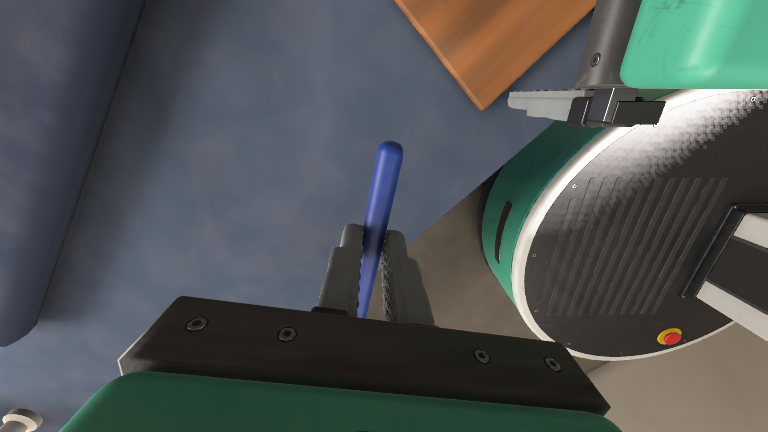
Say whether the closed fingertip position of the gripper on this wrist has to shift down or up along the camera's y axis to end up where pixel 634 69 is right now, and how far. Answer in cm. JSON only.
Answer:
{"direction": "up", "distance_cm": 6.2}

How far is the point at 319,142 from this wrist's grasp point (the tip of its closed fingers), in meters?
0.143

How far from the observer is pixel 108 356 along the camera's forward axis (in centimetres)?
36.8

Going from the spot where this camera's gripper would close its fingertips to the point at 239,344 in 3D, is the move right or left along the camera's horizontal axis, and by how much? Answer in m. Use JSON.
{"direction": "left", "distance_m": 0.026}

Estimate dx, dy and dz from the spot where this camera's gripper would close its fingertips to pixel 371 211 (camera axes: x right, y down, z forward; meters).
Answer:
(0.000, -0.018, -0.014)

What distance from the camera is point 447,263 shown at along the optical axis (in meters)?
0.809

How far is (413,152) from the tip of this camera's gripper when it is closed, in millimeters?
138

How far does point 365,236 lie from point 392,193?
3.0 centimetres

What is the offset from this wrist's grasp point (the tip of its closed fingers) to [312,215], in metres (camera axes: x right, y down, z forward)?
(-0.071, -0.016, 0.131)

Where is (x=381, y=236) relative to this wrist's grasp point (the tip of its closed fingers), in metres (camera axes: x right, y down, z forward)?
(0.006, -0.003, -0.008)

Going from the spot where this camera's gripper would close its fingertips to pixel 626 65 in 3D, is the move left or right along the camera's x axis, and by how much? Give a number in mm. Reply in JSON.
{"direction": "right", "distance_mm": 86}

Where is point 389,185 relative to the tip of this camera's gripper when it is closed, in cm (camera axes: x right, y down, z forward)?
(1.0, -3.2, -2.1)

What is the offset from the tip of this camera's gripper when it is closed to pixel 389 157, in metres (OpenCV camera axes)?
(0.010, -0.045, -0.027)

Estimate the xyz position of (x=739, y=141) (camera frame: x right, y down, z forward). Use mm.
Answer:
(544, -114, 413)

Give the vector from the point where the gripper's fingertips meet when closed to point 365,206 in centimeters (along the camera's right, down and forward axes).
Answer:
(-1.3, -2.6, 12.9)

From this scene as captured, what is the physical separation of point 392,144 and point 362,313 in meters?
0.111

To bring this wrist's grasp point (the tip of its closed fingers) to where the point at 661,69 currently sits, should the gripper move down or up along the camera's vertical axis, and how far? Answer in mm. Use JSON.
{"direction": "up", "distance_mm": 58}

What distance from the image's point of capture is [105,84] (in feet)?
0.705

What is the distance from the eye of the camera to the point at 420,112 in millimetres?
256
